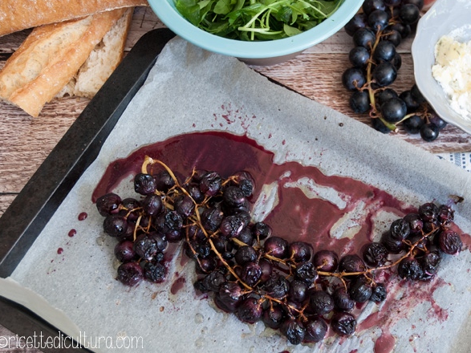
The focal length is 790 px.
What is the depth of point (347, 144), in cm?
60.6
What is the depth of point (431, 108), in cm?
62.5
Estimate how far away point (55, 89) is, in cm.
63.1
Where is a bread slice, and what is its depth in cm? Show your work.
Location: (100, 61)
Edges: (75, 95), (133, 7)
Apparent size = √((133 − 75)² + (95 − 7)²) = 105 px
Actual size ≈ 8.6 cm
Distance = focal length × actual size ÷ apparent size = 790 × 8.6 ÷ 105 = 64.7 cm
